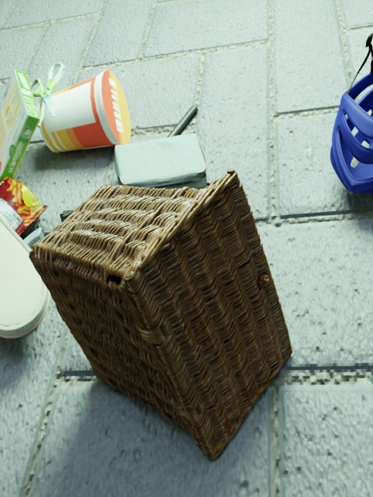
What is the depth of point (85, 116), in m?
1.105
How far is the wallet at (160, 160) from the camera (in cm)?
105.2
